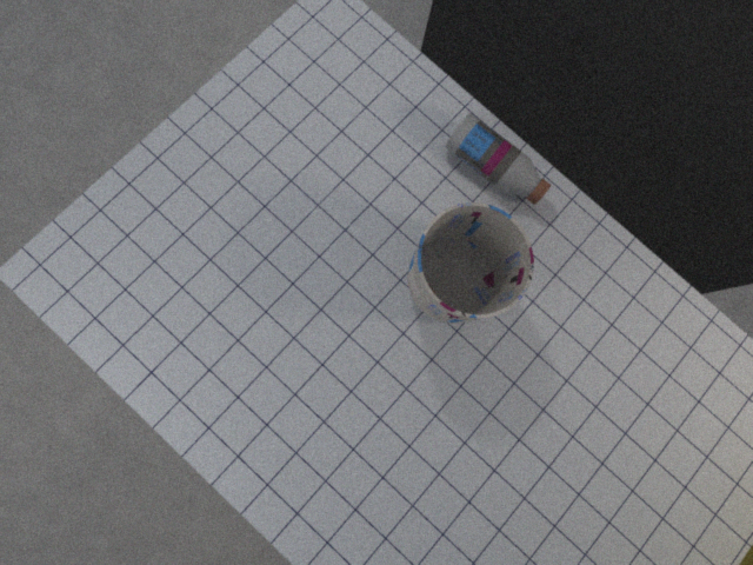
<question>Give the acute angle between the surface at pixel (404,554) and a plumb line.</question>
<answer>90°</answer>
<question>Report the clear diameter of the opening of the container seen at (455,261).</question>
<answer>11.0 cm</answer>
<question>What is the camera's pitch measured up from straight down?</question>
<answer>10°</answer>
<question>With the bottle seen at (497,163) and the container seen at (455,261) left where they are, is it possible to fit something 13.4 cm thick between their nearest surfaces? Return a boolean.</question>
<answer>false</answer>
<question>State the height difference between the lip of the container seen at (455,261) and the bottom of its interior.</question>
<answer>10.6 cm</answer>
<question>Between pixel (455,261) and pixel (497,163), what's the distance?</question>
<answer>12.4 cm</answer>
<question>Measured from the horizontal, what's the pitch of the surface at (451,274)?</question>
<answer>0°</answer>
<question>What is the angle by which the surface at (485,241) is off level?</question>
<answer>87°</answer>
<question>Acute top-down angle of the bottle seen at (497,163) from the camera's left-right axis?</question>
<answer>38°</answer>
